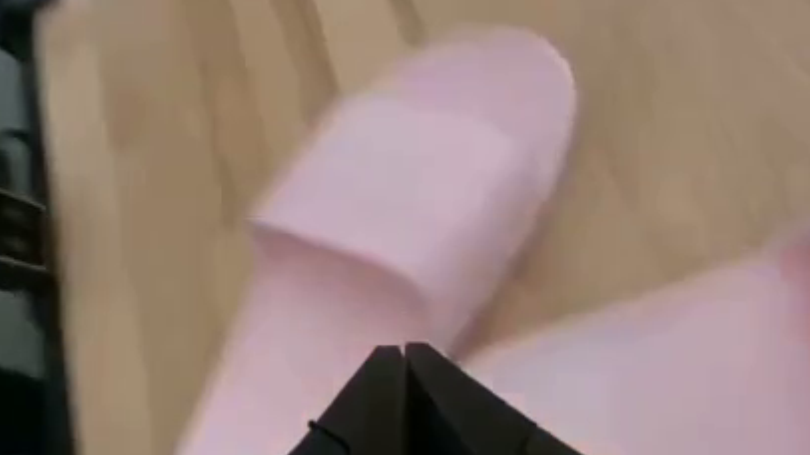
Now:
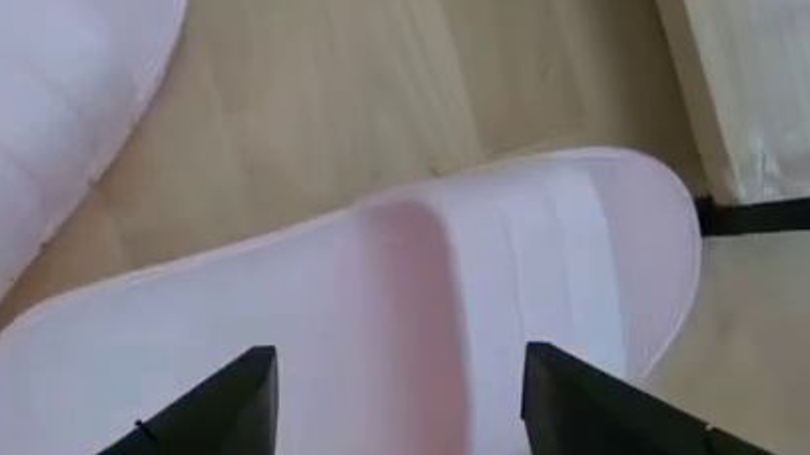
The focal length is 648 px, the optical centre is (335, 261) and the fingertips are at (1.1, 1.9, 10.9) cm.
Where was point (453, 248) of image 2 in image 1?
out of view
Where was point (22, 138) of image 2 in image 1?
[455, 218]
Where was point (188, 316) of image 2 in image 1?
[604, 364]
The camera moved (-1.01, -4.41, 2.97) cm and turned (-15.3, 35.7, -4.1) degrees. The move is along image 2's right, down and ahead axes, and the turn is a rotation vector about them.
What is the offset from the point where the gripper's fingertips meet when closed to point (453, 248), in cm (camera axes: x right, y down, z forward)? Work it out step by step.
In image 1: out of view, so can't triangulate
Estimated depth: about 19.2 cm
Right of the camera = (x - centre x) * depth / focal length = (453 - 335) * 19.2 / 648 = 3.5 cm
Down from the camera = (y - centre y) * depth / focal length = (248 - 261) * 19.2 / 648 = -0.4 cm
Offset = (right, down, depth) - fingertips = (3.5, -0.4, 19.2) - (1.1, 1.9, 10.9) = (2.4, -2.3, 8.3) cm
Between the fingers? no
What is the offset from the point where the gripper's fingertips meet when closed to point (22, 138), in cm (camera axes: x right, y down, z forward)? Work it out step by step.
In image 1: (455, 218)
Lens distortion: small
Corrected for the turn = (455, 218) rotated by (15.3, -35.7, 4.1) degrees = (33, 12)
Parallax in y = 12 - 138 = -126 px
Pixels from centre = 12 - 261 = -249 px
Depth = (focal length * move down - pixels from centre * move ahead) / parallax = (648 * (-4.41) - (-249) * 2.97) / (-126) = (-2857.68 - (-739.53)) / (-126) = -2118.15 / (-126) = 16.8 cm
Right of the camera = (x - centre x) * depth / focal length = (22 - 335) * 16.8 / 648 = -8.1 cm
Down from the camera = (y - centre y) * depth / focal length = (138 - 261) * 16.8 / 648 = -3.2 cm
Offset = (right, down, depth) - fingertips = (-8.1, -3.2, 16.8) - (1.1, 1.9, 10.9) = (-9.2, -5.1, 5.9) cm
Between the fingers? no
